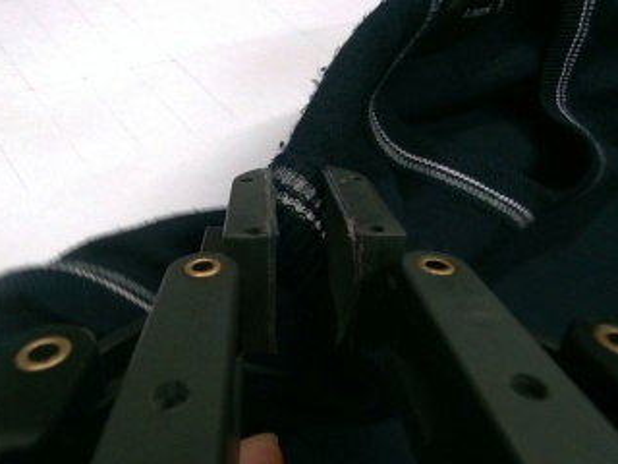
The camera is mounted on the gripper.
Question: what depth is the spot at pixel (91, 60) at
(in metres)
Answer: approx. 0.251 m

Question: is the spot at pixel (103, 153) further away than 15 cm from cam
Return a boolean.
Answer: true

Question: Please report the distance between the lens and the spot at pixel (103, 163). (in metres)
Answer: approx. 0.201 m

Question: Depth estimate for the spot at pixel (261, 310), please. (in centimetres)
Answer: approx. 8.7 cm

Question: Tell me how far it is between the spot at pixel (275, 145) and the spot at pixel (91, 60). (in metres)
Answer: approx. 0.130 m

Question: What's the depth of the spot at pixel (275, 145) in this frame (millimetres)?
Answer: approx. 243 mm

